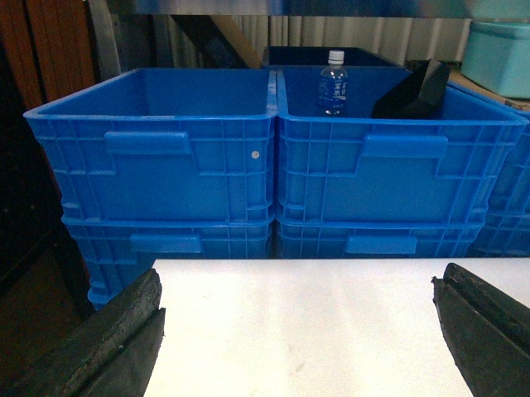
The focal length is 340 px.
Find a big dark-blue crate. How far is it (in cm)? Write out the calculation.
Position in the image: (301, 240)
Endpoints: (276, 237), (469, 244)
Span in pixels = √((469 − 276)² + (244 − 237)²) = 193 px
Actual span ≈ 29.7 cm
Distance from the camera = focal length × actual span ÷ span in pixels = 340 × 29.7 ÷ 193 = 52.3 cm
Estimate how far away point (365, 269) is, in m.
0.481
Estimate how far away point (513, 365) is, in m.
0.076
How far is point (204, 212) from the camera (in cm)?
47.2
